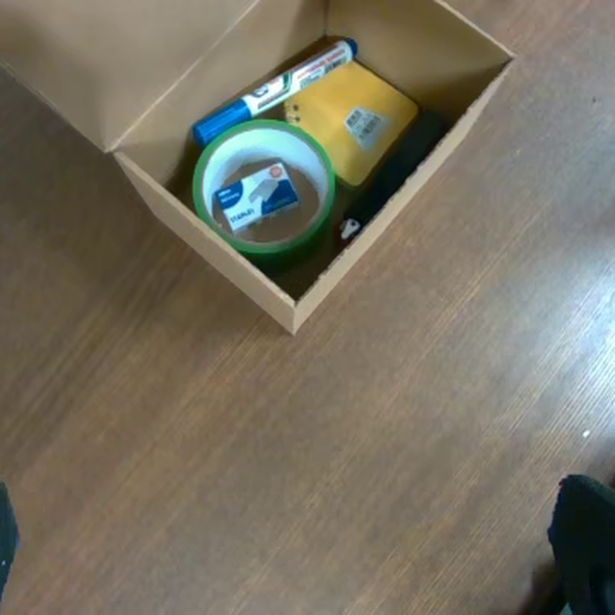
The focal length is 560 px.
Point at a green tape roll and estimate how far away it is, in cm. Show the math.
Position in the image: (263, 139)
Opposite edges: (215, 141), (321, 237)
Apparent size = sqrt((321 - 215)^2 + (237 - 141)^2) = 143 px
Physical size: about 9.2 cm
Depth = focal length * physical size / apparent size = 560 * 9.2 / 143 = 36.0 cm
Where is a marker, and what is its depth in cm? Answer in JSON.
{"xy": [291, 82], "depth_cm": 37.4}
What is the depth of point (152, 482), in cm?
36.8
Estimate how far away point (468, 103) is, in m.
0.36
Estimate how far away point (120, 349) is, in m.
0.38
